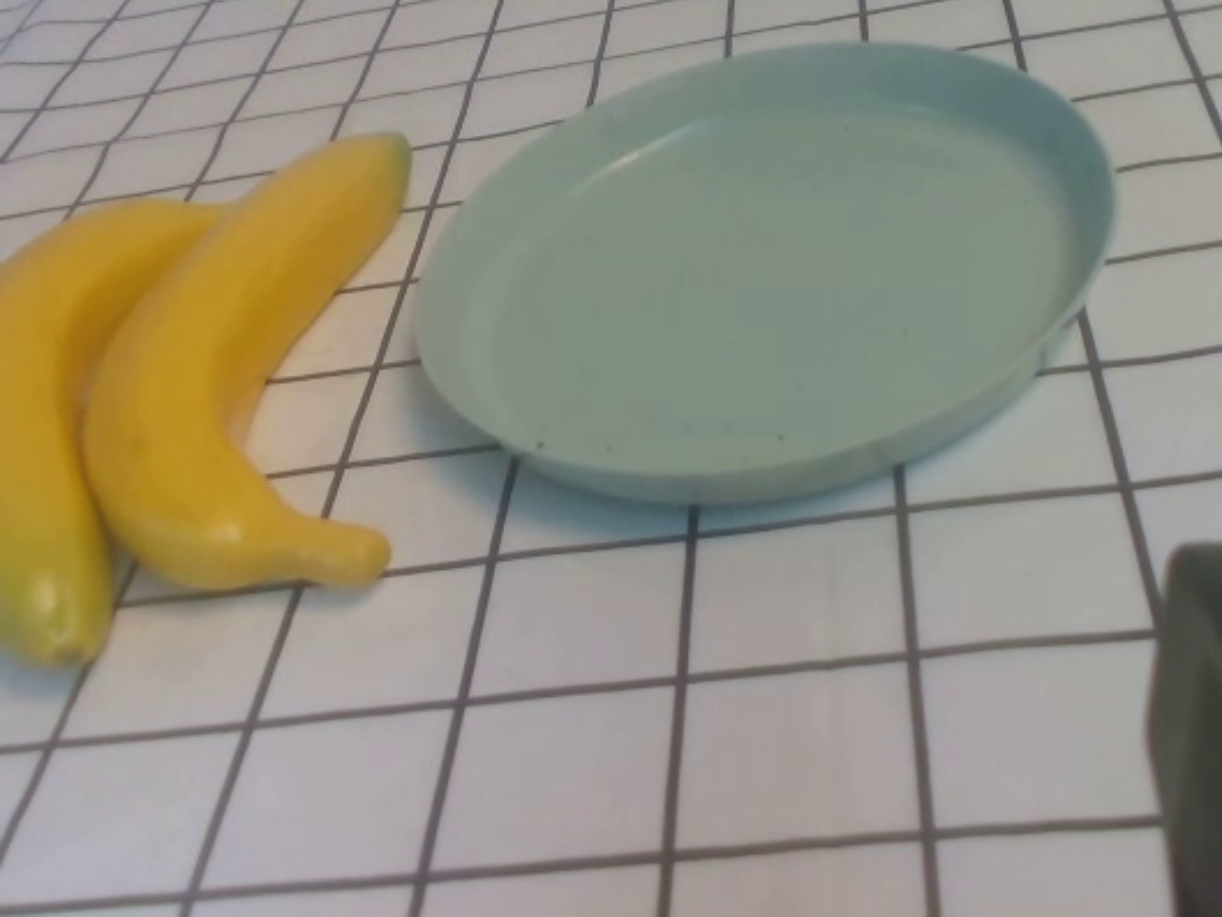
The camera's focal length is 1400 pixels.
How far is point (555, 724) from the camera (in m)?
0.306
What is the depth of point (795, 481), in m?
0.331
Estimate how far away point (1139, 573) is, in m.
0.302
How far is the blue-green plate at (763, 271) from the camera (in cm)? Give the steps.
True span ≈ 19.4 cm
Opposite edges: (424, 362), (1114, 189)
Span in the image = √((1114 − 424)² + (362 − 189)²) = 711 px
Depth = focal length × true span / span in the image = 1400 × 19.4 / 711 = 38.2 cm
